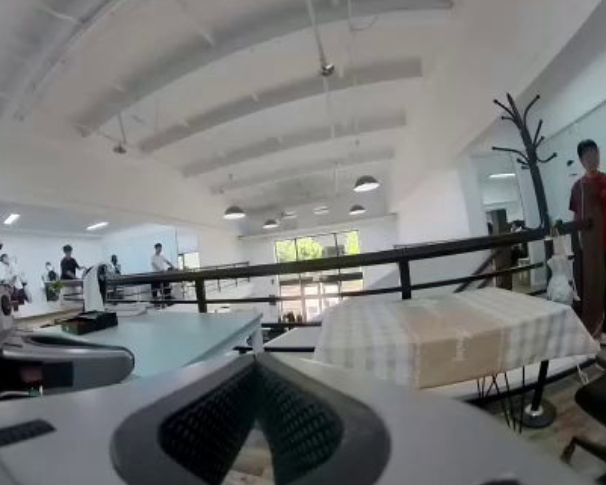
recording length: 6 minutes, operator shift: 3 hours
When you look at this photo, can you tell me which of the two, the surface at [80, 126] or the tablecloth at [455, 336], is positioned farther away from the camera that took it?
the surface at [80, 126]

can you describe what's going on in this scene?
it's a bright indoor space with a high white ceiling, hanging lamps and a dark railing running across the view. there are a couple of tables by the railing, one covered with a checked cloth, and several people are standing around to the left and right. part of the gripper shows at the bottom of the picture.

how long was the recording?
6 minutes

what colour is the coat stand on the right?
black

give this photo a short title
upstairs view over the railing

